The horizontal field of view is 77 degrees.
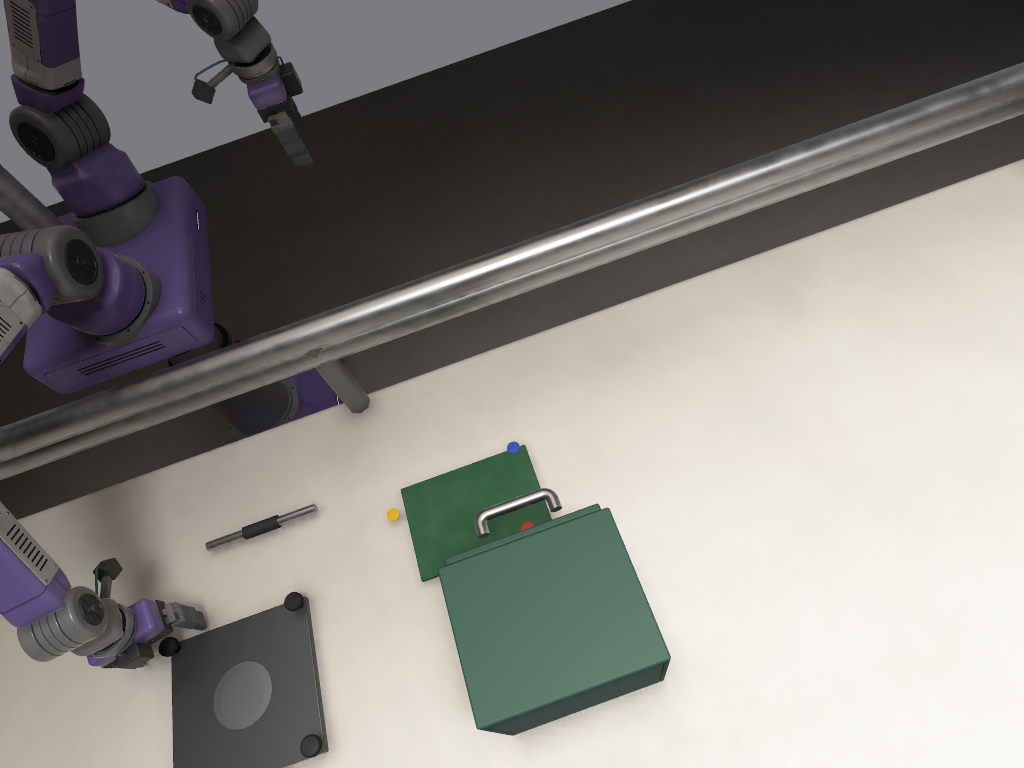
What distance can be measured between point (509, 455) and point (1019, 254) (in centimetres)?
93.5

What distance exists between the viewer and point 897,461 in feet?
3.16

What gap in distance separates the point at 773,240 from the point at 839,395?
1.25 metres

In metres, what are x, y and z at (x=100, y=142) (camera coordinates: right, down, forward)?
(-0.742, -0.435, 1.163)

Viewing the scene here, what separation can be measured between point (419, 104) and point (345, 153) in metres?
0.40

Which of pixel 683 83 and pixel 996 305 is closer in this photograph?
pixel 996 305

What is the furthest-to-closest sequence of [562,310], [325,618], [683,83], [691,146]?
[683,83], [691,146], [562,310], [325,618]

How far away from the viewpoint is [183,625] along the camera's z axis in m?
0.95

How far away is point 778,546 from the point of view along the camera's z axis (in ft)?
3.05

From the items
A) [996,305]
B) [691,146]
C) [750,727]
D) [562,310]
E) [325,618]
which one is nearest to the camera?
[750,727]

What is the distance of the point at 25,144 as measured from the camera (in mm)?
1110

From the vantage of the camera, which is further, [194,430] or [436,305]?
[194,430]

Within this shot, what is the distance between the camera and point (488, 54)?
2905 mm

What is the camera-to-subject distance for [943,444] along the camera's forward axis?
0.96m

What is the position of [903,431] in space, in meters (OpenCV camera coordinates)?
(0.597, 0.072, 0.983)

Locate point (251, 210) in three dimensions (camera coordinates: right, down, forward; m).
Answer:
(-1.069, -0.712, 2.646)

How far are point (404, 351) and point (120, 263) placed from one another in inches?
45.39

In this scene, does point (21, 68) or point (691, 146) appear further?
point (691, 146)

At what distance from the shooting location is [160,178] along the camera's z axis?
9.374 ft

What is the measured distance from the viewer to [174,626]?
102.4 cm

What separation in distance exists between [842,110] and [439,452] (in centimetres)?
215.6

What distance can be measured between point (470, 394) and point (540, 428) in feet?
0.48

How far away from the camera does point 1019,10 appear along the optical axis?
2.47m
